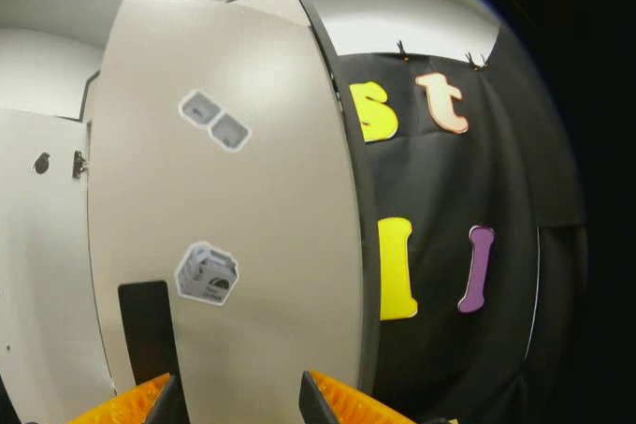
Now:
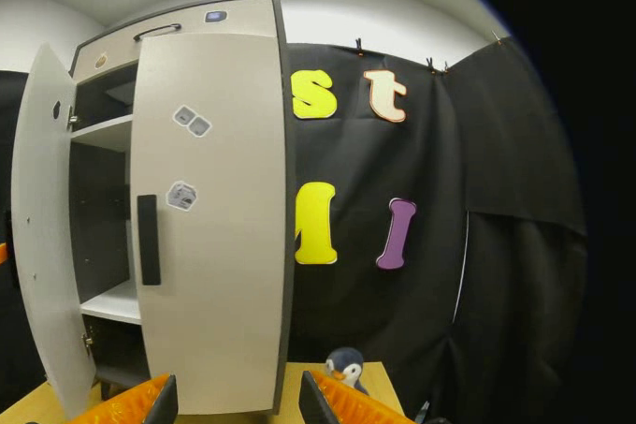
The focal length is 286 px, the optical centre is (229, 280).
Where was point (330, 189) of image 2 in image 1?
[406, 225]
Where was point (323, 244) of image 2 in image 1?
[403, 294]
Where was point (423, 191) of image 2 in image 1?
[497, 212]
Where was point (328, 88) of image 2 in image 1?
[384, 102]
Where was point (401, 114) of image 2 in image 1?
[464, 122]
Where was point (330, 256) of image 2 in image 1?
[411, 308]
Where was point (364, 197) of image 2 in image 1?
[442, 230]
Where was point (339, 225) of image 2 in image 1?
[419, 268]
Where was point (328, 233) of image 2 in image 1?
[408, 280]
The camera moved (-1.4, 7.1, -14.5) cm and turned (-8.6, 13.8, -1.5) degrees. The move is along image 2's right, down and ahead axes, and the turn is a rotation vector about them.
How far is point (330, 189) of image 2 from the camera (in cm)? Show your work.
In image 1: (406, 225)
Lens distortion: too large to triangulate
Depth by eye ~ 84.9 cm
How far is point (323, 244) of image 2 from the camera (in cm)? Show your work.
In image 1: (403, 294)
Lens distortion: too large to triangulate
Depth by eye ~ 91.1 cm
